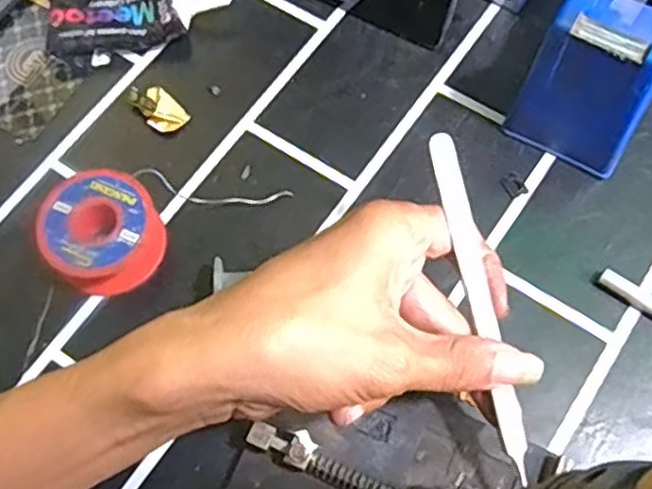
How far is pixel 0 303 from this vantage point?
0.34 meters

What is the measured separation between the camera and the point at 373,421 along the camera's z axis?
0.31 meters

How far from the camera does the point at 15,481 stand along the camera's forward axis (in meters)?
0.26

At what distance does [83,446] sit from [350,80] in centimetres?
23.5

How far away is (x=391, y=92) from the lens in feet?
1.27

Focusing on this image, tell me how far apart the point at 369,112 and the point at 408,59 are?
0.04 metres

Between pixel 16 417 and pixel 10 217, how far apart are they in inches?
5.57

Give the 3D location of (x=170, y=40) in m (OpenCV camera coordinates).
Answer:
(-0.086, -0.112, 0.396)

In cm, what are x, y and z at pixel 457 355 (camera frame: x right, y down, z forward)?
(4.8, 4.0, 26.1)

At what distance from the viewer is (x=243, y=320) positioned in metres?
0.23

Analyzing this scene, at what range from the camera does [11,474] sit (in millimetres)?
259

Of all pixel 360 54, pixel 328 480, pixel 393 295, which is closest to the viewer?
pixel 393 295

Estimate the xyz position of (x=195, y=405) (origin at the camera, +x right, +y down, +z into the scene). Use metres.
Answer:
(-0.045, 0.055, 0.244)

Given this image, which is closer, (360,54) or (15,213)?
(15,213)

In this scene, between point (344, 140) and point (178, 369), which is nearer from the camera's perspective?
point (178, 369)

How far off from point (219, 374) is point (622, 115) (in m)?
0.22

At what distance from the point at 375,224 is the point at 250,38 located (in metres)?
0.19

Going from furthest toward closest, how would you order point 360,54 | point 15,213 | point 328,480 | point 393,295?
point 360,54 > point 15,213 > point 328,480 > point 393,295

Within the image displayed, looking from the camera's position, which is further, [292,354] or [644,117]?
[644,117]

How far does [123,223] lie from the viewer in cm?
32.7

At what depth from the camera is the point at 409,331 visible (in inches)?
10.03

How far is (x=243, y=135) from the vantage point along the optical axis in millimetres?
377

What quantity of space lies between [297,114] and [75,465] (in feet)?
0.68
